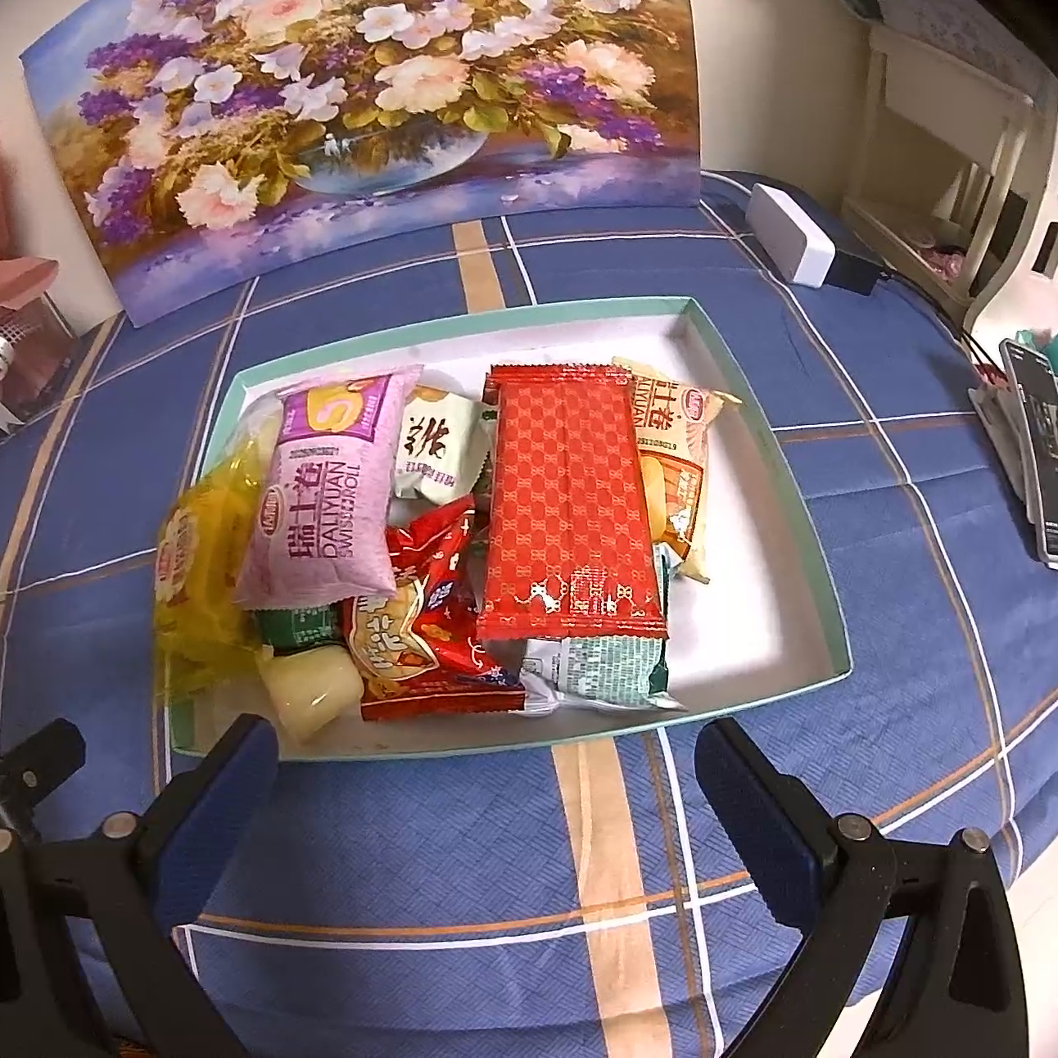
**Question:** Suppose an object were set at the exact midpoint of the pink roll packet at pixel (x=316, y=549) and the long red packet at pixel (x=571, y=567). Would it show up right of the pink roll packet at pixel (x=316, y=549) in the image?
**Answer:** yes

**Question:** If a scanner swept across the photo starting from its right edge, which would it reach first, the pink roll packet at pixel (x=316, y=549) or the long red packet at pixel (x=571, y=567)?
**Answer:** the long red packet

